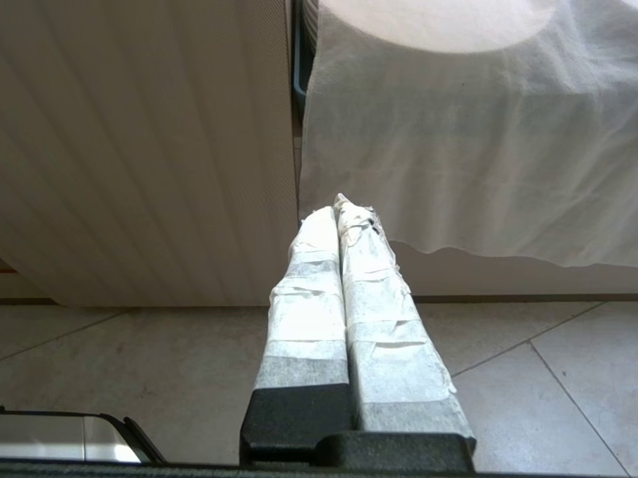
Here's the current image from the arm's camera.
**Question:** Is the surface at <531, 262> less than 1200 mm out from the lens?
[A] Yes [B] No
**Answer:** [A] Yes

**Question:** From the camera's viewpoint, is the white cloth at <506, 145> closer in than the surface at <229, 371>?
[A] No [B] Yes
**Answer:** [B] Yes

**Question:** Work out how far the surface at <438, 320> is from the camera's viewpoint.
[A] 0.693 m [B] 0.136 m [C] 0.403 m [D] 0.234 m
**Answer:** [A] 0.693 m

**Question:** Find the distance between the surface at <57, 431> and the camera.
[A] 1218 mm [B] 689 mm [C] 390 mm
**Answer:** [C] 390 mm

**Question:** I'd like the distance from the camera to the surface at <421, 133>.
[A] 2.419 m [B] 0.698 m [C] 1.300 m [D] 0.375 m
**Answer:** [D] 0.375 m

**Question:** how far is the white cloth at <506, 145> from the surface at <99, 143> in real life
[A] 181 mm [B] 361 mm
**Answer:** [B] 361 mm

